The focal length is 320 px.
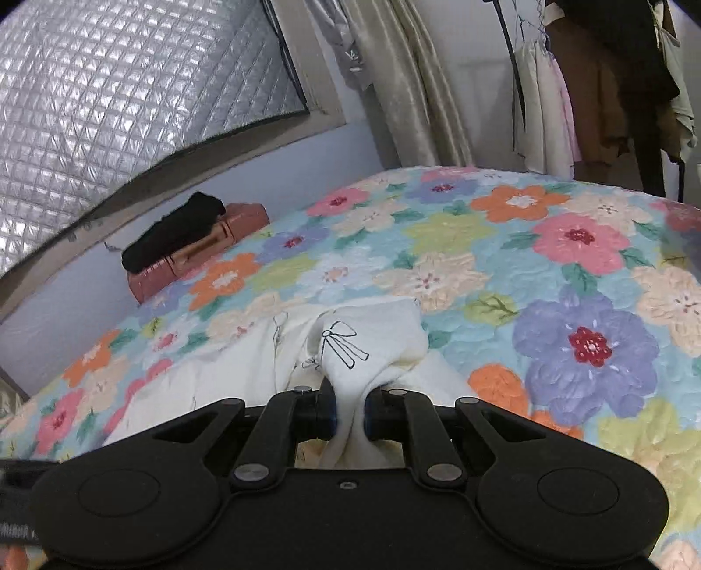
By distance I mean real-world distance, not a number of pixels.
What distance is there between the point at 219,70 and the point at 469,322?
3.472ft

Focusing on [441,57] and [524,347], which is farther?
[441,57]

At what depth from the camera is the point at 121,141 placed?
0.721 m

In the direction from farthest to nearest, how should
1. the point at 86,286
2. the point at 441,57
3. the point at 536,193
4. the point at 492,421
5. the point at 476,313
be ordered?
the point at 441,57, the point at 86,286, the point at 536,193, the point at 476,313, the point at 492,421

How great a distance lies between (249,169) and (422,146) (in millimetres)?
644

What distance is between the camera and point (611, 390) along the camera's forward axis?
19.7 cm

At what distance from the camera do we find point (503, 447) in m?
0.063

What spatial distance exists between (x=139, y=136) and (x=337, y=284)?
2.687 feet

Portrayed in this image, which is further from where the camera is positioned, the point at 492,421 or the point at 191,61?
the point at 191,61

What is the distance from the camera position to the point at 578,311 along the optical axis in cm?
27.1

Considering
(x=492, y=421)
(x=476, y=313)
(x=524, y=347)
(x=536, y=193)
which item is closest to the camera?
(x=492, y=421)

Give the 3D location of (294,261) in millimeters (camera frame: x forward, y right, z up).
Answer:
(579, -93, 84)

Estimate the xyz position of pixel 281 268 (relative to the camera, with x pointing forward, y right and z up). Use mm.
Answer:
(566, -114, 70)

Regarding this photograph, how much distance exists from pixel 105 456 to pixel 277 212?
1.225 meters

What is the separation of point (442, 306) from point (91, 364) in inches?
25.69

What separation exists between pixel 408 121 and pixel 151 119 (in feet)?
2.916

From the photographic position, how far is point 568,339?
9.94 inches

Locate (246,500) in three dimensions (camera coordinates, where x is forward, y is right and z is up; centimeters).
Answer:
(5.1, -1.8, -3.5)

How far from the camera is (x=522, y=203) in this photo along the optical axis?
1.645 feet

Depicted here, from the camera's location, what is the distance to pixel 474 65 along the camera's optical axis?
3.386 feet

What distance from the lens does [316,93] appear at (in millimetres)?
1131

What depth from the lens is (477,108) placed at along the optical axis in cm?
116.2

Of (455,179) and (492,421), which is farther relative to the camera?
(455,179)
